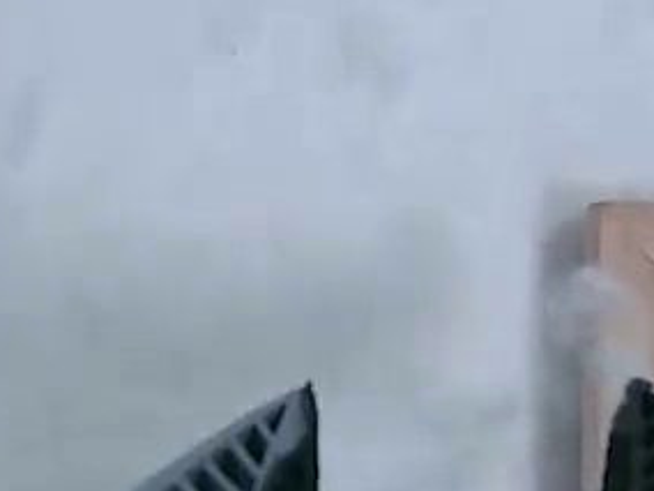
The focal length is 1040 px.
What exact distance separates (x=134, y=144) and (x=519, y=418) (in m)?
0.072

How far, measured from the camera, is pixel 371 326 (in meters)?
0.157

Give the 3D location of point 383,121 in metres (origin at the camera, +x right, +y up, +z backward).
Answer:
(0.009, 0.019, -0.161)

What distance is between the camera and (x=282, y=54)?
162 millimetres

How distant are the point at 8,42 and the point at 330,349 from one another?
0.223ft

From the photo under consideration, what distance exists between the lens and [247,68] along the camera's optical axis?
6.38 inches

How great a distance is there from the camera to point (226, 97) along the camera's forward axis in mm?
161

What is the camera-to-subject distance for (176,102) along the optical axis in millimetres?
161

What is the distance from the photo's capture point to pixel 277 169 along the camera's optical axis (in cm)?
16.0

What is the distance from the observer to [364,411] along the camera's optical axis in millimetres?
156

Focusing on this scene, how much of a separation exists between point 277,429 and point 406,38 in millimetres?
73

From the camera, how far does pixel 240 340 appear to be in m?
0.157

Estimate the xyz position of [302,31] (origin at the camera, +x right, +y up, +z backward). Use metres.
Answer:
(-0.004, 0.033, -0.163)

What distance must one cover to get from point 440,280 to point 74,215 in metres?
0.056

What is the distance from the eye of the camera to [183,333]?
157mm

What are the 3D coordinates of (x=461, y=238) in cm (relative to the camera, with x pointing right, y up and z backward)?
(2.1, 0.1, -15.9)

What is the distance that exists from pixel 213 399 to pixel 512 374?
45mm
